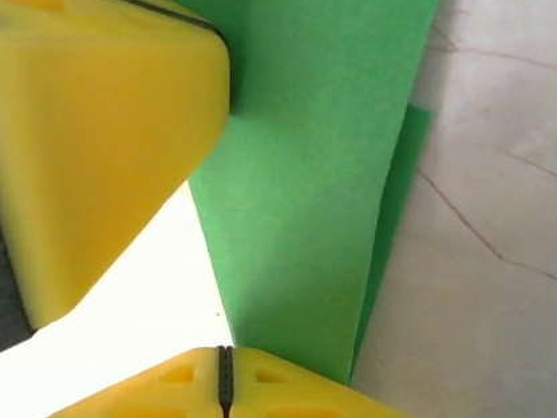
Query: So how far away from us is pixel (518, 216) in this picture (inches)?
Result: 2.5in
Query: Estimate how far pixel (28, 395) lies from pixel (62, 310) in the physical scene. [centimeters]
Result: 14.6cm
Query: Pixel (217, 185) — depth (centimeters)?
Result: 8.3cm
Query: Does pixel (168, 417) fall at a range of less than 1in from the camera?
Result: no
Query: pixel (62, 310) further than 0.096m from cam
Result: no
